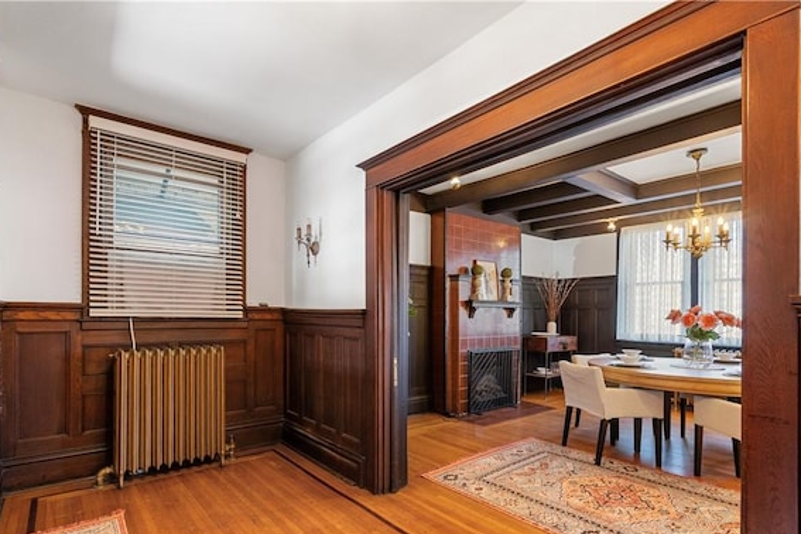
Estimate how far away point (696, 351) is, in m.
3.746
